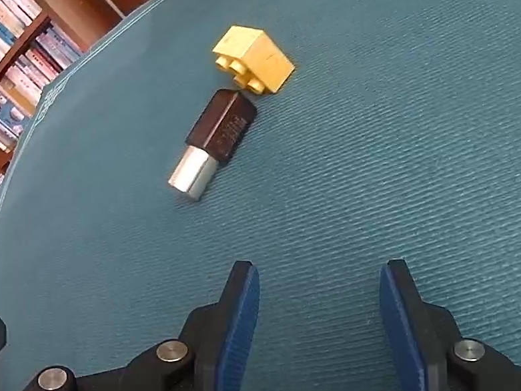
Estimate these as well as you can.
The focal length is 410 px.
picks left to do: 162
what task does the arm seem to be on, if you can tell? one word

Grasping

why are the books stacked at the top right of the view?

They're at the top left.

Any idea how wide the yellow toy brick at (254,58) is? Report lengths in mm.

29

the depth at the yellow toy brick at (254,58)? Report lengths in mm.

203

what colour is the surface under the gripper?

It's a dark teal, blue-green colour.

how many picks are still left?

162 picks

